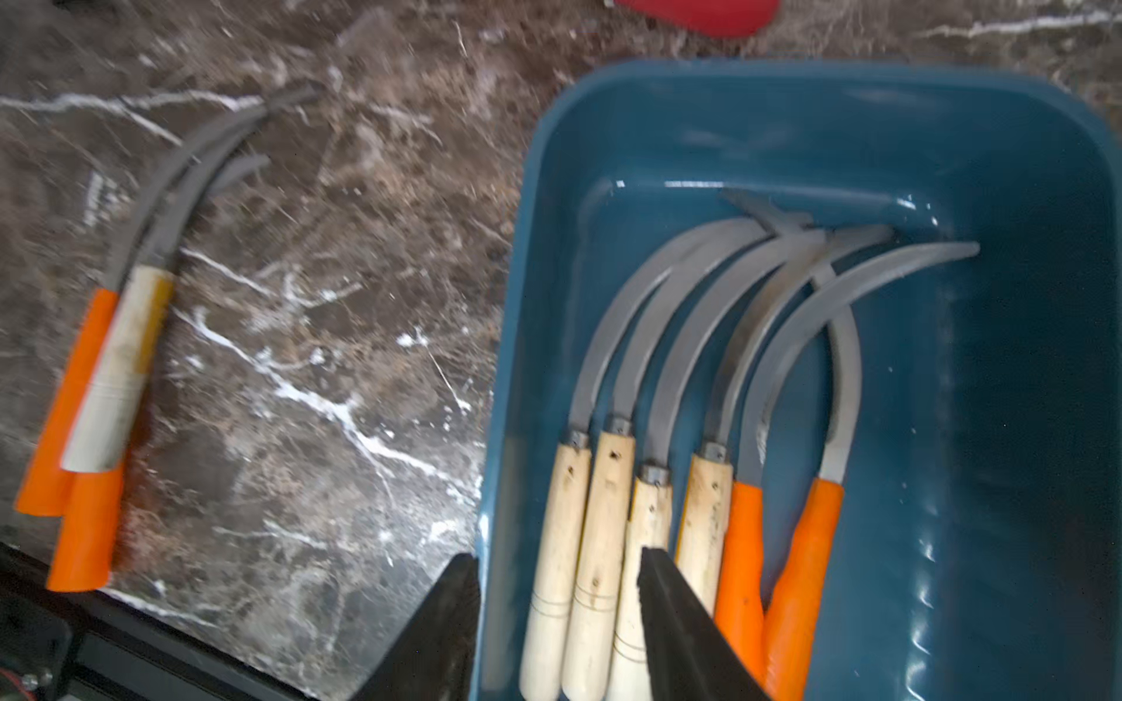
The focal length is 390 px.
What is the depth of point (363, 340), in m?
0.265
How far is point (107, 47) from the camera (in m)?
0.310
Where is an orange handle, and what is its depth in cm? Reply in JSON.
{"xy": [796, 597], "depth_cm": 20.4}
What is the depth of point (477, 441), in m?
0.251
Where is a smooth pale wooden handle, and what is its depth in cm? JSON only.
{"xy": [605, 517], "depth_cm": 21.2}
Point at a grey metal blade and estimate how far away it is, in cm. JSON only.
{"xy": [909, 259], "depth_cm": 20.9}
